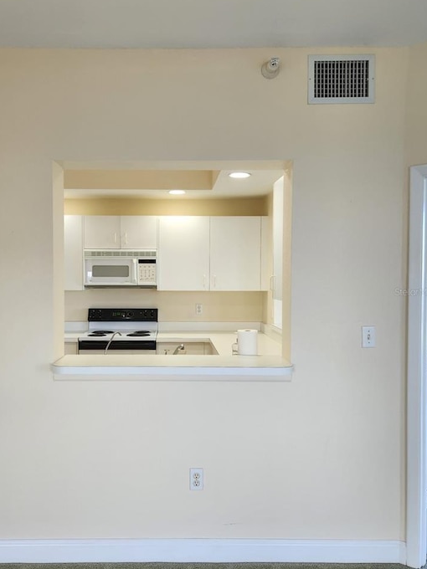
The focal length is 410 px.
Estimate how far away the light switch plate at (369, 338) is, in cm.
216.2
